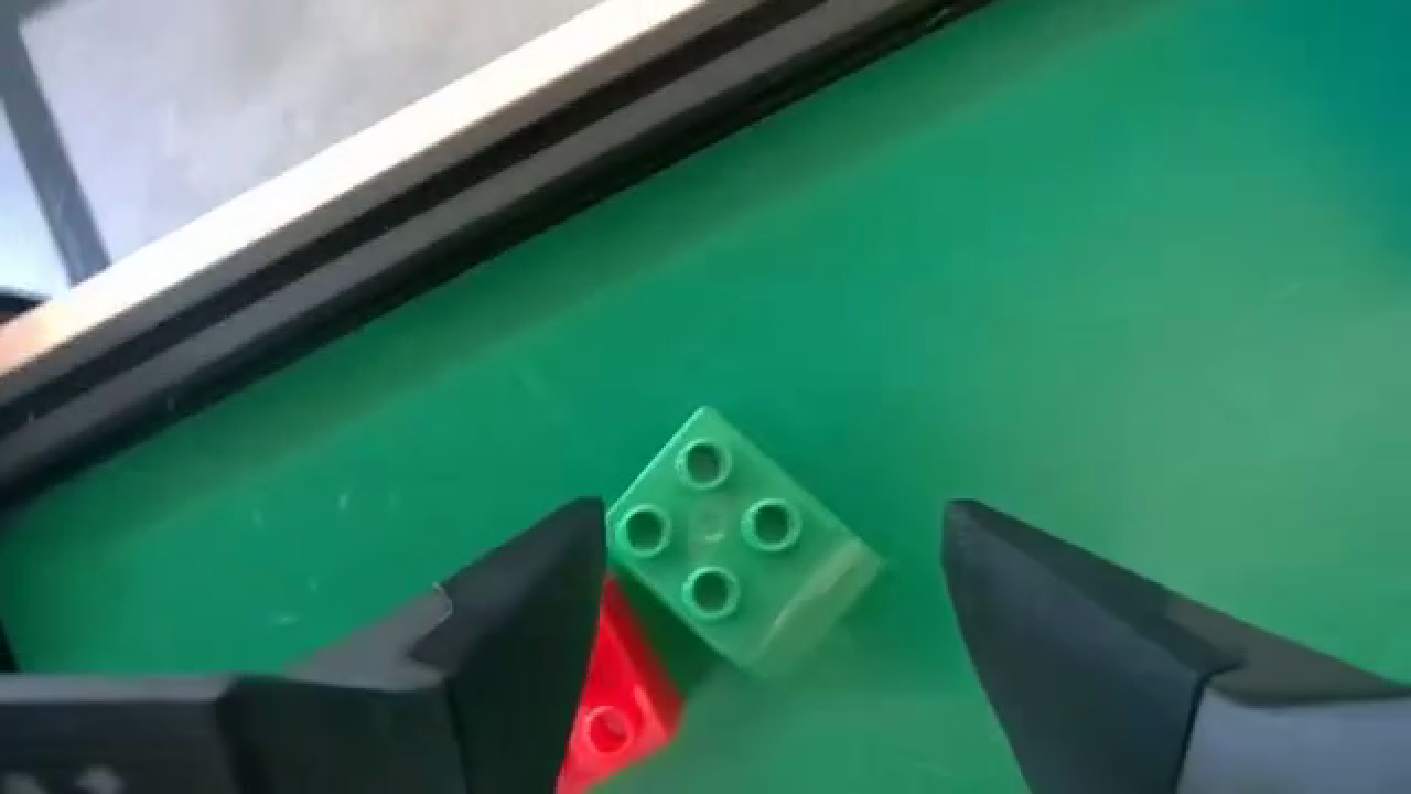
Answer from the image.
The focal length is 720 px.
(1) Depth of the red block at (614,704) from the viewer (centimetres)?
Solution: Around 13.0 cm.
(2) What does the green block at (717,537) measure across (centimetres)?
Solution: Around 3.2 cm.
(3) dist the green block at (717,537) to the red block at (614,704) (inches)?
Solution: Around 1.4 in.
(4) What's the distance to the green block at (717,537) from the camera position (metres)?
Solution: Around 0.131 m.
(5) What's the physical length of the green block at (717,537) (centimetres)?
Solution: Around 4.6 cm.
